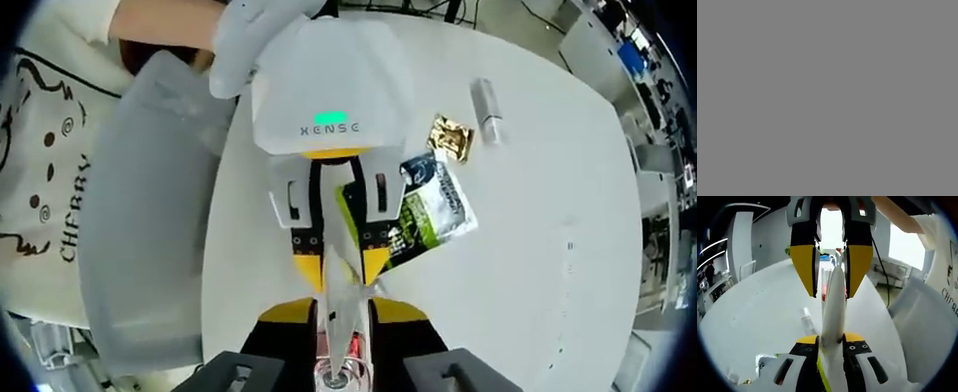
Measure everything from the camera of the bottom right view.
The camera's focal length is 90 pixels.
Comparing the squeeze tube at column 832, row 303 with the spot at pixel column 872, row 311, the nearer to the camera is the squeeze tube at column 832, row 303.
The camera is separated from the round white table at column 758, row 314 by 0.228 m.
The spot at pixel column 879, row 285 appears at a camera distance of 2.219 m.
